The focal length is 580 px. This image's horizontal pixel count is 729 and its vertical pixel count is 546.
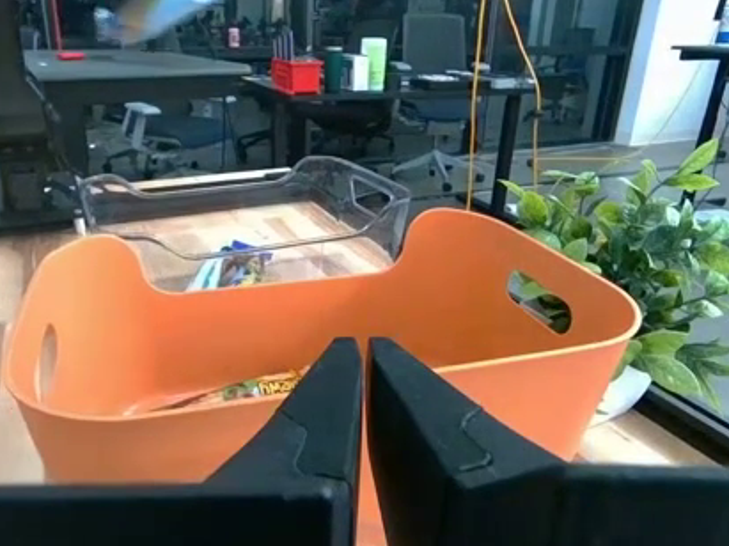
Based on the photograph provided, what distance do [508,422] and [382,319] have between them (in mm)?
182

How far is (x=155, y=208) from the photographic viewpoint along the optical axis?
74.4 centimetres

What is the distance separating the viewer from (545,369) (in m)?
0.247

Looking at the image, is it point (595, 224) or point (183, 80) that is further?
point (183, 80)

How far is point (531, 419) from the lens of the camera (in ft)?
0.851

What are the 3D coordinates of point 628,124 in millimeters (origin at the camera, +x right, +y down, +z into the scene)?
(2169, -1231, 4946)

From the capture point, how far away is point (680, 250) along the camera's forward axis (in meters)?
0.351

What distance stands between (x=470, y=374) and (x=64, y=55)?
1476 mm

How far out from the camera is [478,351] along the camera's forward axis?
1.284 ft

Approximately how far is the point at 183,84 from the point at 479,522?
1206 mm

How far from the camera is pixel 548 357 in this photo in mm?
244

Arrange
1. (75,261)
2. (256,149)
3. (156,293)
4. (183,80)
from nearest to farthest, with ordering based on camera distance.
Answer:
(75,261)
(156,293)
(183,80)
(256,149)

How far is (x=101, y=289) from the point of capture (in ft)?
1.066

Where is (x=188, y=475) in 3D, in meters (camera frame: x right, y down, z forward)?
(-0.064, 0.074, 0.206)

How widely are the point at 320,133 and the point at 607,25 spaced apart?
2.819m

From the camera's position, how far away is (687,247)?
35.0cm

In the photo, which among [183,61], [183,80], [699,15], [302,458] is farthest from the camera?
[699,15]

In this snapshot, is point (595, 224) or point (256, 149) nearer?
point (595, 224)

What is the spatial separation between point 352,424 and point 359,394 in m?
0.010

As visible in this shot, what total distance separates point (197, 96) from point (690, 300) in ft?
3.374

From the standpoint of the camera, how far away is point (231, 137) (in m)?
3.252

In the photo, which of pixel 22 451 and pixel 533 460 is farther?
pixel 22 451

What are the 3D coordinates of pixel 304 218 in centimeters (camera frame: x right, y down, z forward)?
(-8.1, -7.2, 75.7)
